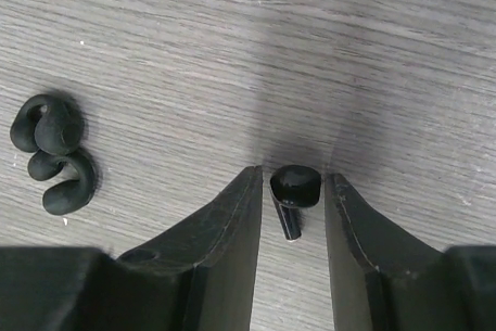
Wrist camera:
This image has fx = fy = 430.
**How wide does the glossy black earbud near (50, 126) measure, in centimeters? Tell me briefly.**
Looks like 2.5 cm.

